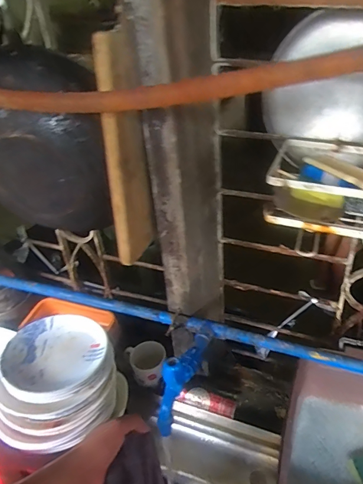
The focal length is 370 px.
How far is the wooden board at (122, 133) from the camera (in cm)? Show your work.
Endpoints: (110, 30), (138, 259)
Physical span: about 29.7 cm
Span in pixels = sqrt((138 - 110)^2 + (259 - 30)^2) = 231 px
Depth = focal length * physical span / span in pixels = 370 * 29.7 / 231 = 47.6 cm
